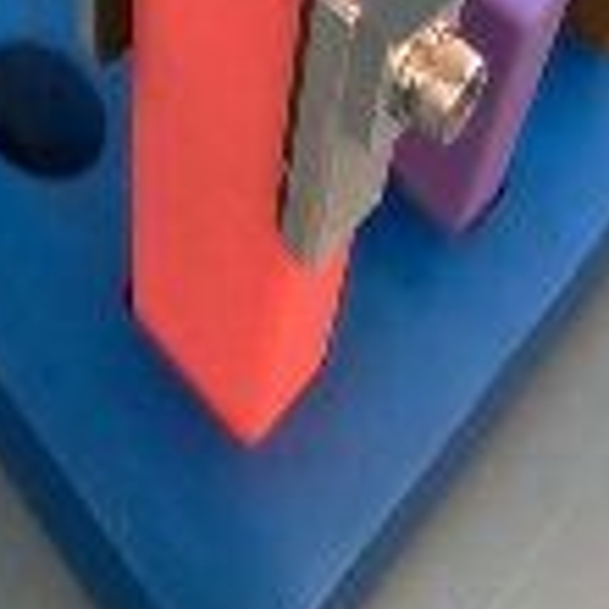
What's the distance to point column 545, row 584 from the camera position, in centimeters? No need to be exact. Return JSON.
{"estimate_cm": 24}

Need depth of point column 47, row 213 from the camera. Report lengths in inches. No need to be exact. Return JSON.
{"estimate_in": 8}

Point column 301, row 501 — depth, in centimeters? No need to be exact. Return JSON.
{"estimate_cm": 19}

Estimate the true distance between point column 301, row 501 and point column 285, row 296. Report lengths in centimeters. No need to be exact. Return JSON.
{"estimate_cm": 4}

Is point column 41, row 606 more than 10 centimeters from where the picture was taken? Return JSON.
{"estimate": true}

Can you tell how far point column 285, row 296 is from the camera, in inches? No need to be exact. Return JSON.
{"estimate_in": 6}

